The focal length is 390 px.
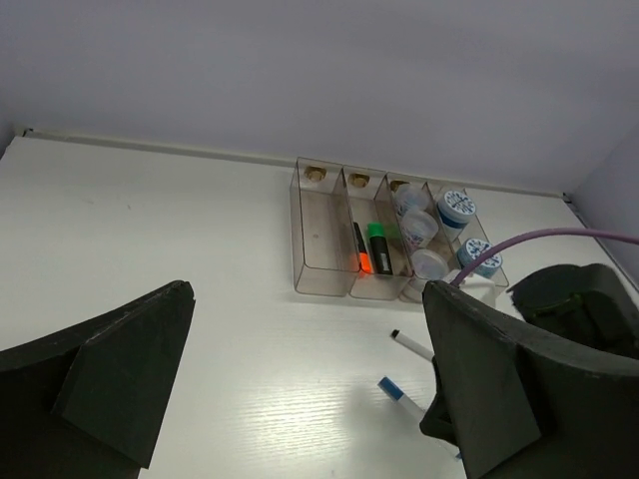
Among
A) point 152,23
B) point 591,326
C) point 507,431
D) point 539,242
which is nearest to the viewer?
point 507,431

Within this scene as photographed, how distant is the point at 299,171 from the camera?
0.654 meters

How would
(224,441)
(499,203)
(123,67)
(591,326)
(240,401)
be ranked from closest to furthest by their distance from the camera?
(591,326) < (224,441) < (240,401) < (123,67) < (499,203)

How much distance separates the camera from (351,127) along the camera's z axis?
2.403 ft

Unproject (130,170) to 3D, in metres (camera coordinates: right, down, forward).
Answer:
(-0.303, -0.118, 0.612)

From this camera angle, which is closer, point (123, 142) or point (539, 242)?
point (123, 142)

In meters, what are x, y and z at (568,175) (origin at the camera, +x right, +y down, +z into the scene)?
(0.586, -0.167, 0.920)

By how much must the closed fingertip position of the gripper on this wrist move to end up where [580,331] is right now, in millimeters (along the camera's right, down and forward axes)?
(193, 47, 131)

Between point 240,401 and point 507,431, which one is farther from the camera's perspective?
point 240,401

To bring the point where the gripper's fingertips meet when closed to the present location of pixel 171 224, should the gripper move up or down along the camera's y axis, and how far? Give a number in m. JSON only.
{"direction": "up", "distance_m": 0.047}

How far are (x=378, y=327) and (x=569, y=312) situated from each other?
285mm

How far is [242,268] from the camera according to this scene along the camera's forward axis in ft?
1.782

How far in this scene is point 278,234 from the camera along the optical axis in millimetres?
605

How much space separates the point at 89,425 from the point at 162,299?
44mm

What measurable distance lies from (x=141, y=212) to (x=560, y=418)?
0.587 m

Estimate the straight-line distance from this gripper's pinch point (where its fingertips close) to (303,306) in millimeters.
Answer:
384

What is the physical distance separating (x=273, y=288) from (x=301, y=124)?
332 millimetres

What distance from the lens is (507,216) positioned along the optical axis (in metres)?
0.811

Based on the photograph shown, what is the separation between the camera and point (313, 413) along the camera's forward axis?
17.15 inches

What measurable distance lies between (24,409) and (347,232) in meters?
0.548

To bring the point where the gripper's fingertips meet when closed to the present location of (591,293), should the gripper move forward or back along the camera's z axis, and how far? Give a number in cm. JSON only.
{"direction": "forward", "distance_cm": 11.9}

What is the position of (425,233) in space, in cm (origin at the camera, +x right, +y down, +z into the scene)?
(16.7, -2.0, 63.1)

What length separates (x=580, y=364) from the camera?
0.064 meters

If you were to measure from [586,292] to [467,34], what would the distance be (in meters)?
0.526

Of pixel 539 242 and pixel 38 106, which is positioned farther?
pixel 539 242

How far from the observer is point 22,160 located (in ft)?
1.861

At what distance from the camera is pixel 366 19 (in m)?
0.593
